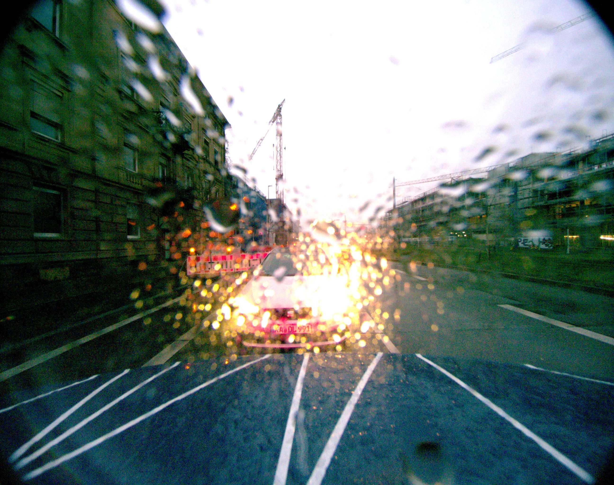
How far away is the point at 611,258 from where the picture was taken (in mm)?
17144

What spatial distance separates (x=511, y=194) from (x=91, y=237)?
70.2 meters

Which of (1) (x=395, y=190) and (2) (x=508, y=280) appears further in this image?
(1) (x=395, y=190)

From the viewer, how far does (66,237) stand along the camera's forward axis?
8473 millimetres

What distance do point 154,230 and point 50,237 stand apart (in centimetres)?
486

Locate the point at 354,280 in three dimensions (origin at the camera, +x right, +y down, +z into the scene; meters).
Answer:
(1.92, 1.46, 8.94)

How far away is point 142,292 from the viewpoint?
7.62 metres

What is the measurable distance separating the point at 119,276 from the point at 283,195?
100 feet

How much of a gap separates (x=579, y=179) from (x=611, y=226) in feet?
38.3

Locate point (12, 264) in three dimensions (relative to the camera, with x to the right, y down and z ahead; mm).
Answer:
(-9403, 629, 6848)

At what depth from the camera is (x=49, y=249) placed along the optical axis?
25.7 ft

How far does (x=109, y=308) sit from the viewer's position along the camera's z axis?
5838mm

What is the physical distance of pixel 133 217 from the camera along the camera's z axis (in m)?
11.7

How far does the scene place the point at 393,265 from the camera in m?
12.9

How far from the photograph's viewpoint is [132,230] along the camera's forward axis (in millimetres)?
12020

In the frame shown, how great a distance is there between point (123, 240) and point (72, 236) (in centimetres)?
223

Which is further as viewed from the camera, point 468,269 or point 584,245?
point 584,245

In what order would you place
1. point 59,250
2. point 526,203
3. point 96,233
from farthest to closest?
point 526,203, point 96,233, point 59,250

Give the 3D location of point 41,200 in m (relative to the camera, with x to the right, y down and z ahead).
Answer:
(-9.65, -1.61, 7.79)

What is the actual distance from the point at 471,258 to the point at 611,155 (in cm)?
4495

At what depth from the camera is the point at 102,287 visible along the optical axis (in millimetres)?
7869

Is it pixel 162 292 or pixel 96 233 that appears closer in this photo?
pixel 162 292

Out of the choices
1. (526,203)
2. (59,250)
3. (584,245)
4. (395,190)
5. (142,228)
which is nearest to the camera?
(59,250)
